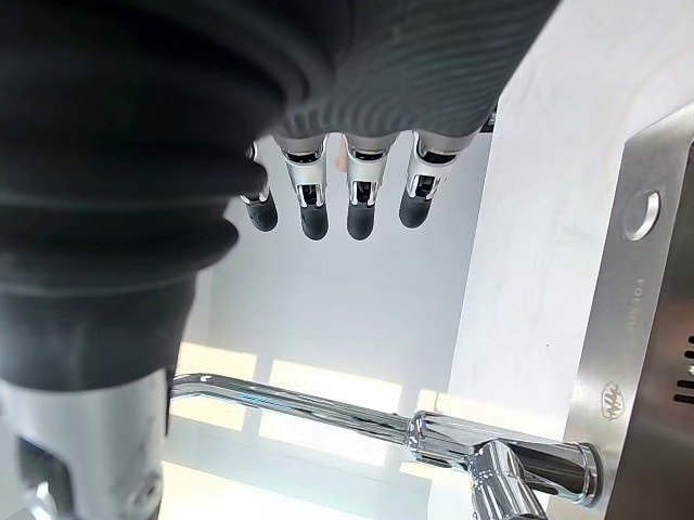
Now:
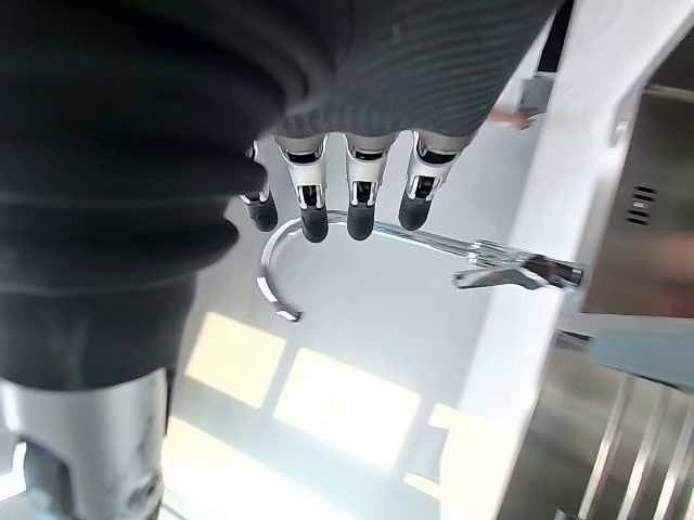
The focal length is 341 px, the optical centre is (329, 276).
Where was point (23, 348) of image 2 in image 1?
on the gripper
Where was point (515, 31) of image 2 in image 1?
on the gripper
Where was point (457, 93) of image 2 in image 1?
on the gripper
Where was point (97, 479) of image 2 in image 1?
on the gripper
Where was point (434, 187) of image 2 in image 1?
on the gripper
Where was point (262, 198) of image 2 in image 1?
on the gripper
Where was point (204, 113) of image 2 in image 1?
on the gripper
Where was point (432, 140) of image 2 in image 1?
on the gripper
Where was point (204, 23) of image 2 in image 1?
on the gripper
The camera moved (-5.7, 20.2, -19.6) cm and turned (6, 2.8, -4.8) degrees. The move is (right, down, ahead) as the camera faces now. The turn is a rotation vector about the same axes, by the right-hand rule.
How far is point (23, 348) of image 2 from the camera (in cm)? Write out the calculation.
In image 1: it moves with the camera, so can't triangulate
Depth ≈ 5.7 cm
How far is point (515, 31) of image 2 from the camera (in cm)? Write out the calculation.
In image 1: it moves with the camera, so can't triangulate
Depth ≈ 6.4 cm
